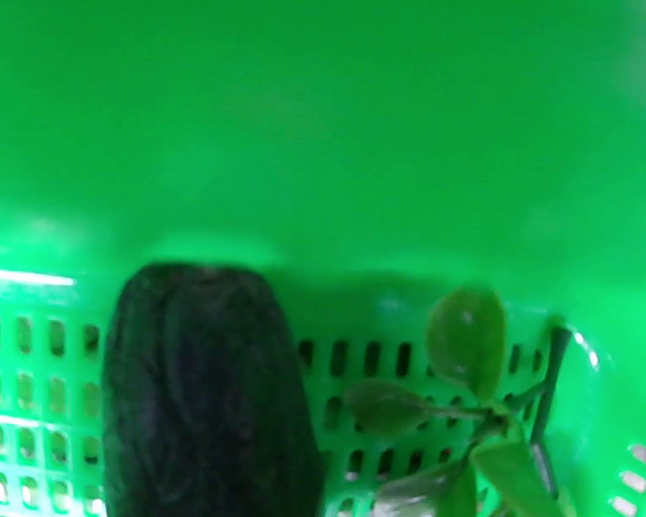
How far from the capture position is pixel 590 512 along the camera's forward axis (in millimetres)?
119

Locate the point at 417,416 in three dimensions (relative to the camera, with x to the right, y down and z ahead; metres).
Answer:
(0.019, 0.031, 0.107)

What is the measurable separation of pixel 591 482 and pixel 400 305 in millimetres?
73

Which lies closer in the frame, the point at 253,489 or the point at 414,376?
the point at 253,489

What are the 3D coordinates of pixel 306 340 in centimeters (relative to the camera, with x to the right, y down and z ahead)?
(-0.3, 1.5, 10.4)

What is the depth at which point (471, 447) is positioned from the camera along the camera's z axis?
0.111 m

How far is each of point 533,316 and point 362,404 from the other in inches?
1.50

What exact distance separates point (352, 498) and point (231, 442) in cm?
4.9

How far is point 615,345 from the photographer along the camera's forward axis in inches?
4.16

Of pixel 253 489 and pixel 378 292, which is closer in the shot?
pixel 253 489

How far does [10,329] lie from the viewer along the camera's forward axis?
0.093m

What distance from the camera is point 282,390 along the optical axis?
0.265 feet

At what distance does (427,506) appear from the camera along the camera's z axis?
107 millimetres

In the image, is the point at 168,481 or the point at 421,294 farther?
the point at 421,294

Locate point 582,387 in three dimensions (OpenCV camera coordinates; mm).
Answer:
(59, 29, 115)

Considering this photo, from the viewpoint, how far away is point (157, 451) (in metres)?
0.074

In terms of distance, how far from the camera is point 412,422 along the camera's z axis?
107 millimetres

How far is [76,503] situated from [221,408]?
0.055 meters

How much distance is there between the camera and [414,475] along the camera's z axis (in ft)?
0.361

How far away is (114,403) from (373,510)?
0.061 m
